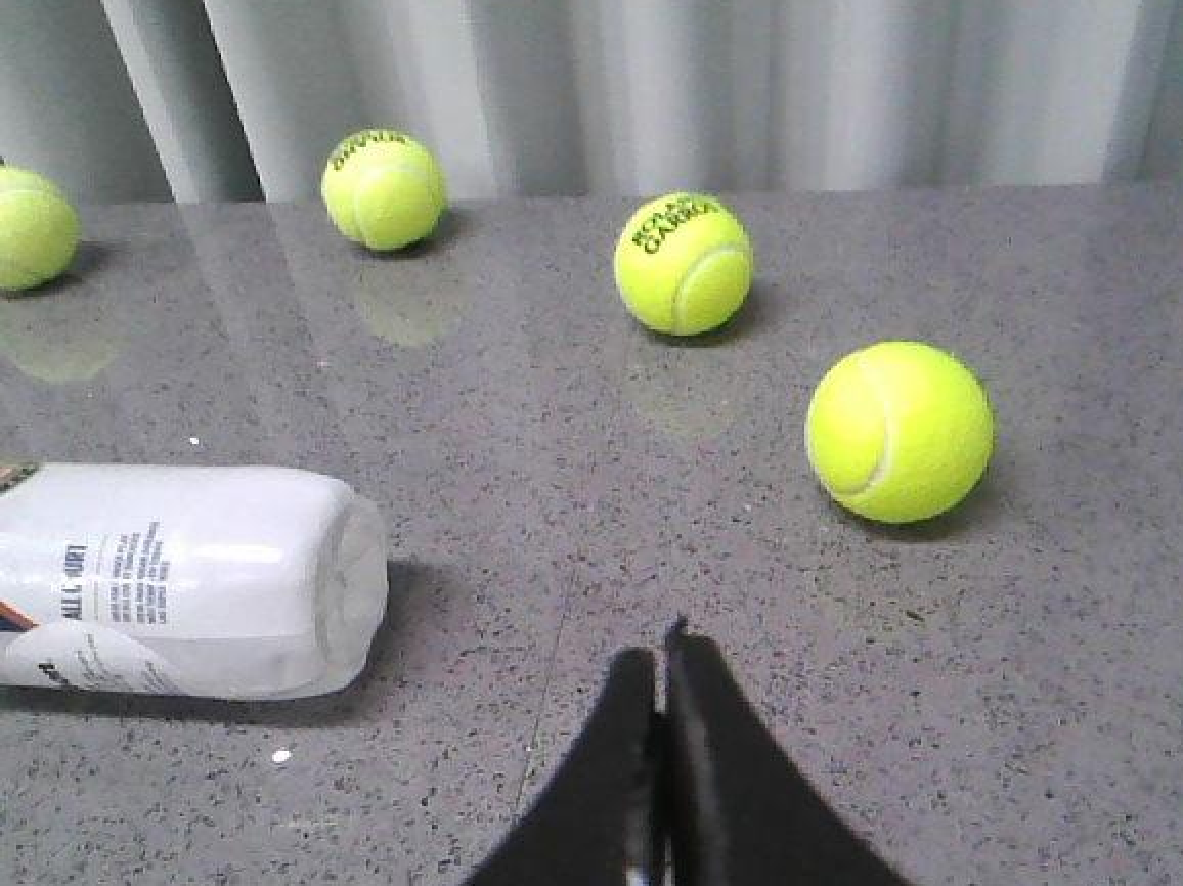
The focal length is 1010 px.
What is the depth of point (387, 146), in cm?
57.6
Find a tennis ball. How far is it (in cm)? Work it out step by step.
Location: (897, 424)
Edge pixels: (834, 366), (964, 496)
Apparent size = sqrt((964 - 834)**2 + (496 - 366)**2) = 184 px
Physical size ~ 6.6 cm
Distance = focal length * physical size / apparent size = 1010 * 6.6 / 184 = 36.2 cm
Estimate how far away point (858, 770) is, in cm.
29.9
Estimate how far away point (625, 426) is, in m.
0.447
